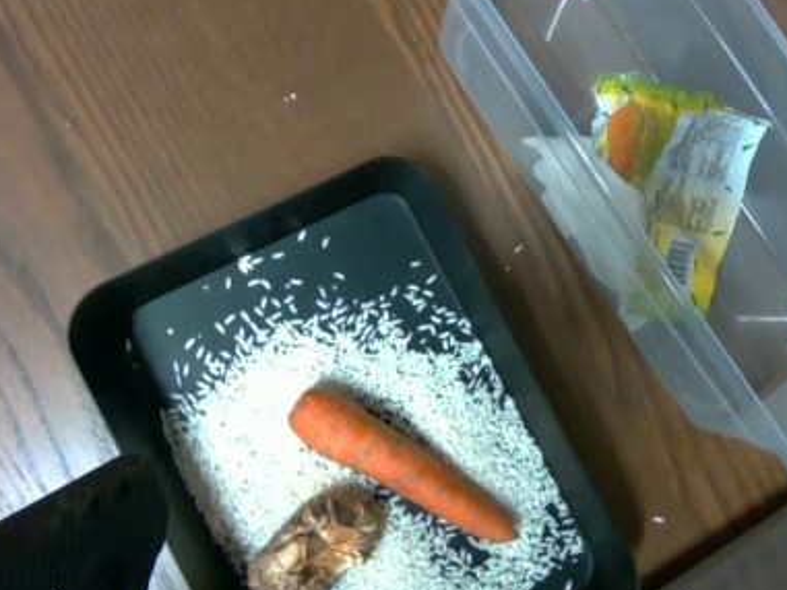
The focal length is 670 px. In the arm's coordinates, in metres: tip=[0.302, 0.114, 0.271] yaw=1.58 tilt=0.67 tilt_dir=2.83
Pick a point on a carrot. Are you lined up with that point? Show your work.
Carrot: pixel (335, 423)
Spot straight below the gripper: (354, 395)
Offset right in the image ≈ -0.010 m
Offset up in the image ≈ -0.013 m
Image right, in the arm's axes = (cos(yaw), sin(yaw)) = (cos(1.58), sin(1.58)) = (-0.009, 1.000)
Image up, in the arm's axes = (-sin(yaw), cos(yaw)) = (-1.000, -0.009)
Move = offset right · image right + offset up · image up = -0.010 · (-0.009, 1.000) + (-0.013) · (-1.000, -0.009) = (0.013, -0.010) m
Target = tip + move = (0.302, 0.114) + (0.013, -0.010) = (0.315, 0.104) m
Length of the move = √(0.013² + (-0.010)²) = 0.016 m
Lined up (within 0.02 m)? 0.016 < 0.02, so yes
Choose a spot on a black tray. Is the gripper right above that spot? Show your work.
Black tray: pixel (129, 378)
Spot straight below the gripper: (354, 395)
Offset right in the image ≈ -0.112 m
Offset up in the image ≈ 0.008 m
Image right, in the arm's axes = (cos(yaw), sin(yaw)) = (cos(1.58), sin(1.58)) = (-0.009, 1.000)
Image up, in the arm's axes = (-sin(yaw), cos(yaw)) = (-1.000, -0.009)
Move = offset right · image right + offset up · image up = -0.112 · (-0.009, 1.000) + 0.008 · (-1.000, -0.009) = (-0.007, -0.112) m
Target = tip + move = (0.302, 0.114) + (-0.007, -0.112) = (0.295, 0.002) m
Length of the move = √((-0.007)² + (-0.112)²) = 0.112 m
Lined up (within 0.02 m)? 0.112 ≥ 0.02, so no
